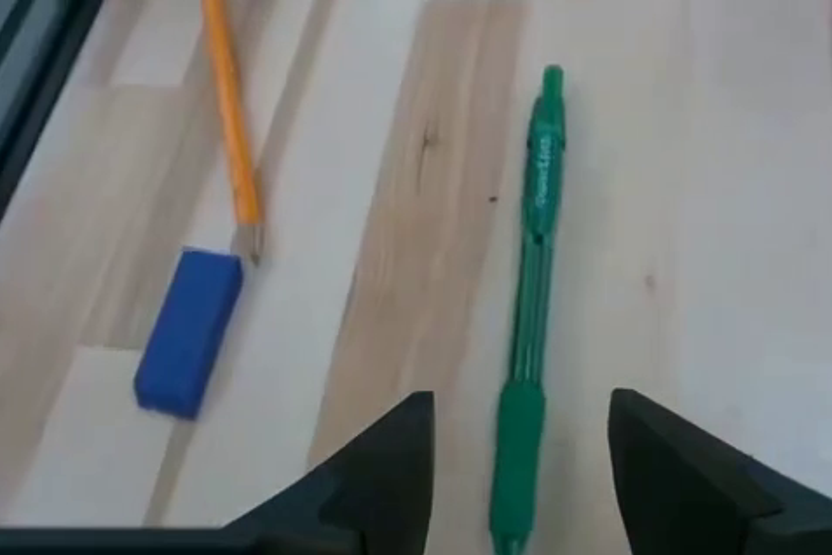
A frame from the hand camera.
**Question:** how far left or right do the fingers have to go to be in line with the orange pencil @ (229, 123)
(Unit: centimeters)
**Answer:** left 8.9 centimeters

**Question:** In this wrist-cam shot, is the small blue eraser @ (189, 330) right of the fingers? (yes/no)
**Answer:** no

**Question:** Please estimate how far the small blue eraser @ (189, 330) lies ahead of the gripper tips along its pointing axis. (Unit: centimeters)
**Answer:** 5.5 centimeters

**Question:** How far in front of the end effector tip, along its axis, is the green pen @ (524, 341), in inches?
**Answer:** 1.5 inches

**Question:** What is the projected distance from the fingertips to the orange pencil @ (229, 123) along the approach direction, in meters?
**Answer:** 0.108 meters

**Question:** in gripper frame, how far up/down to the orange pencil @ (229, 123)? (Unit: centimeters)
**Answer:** up 5.0 centimeters

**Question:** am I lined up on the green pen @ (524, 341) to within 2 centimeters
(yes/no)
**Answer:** yes

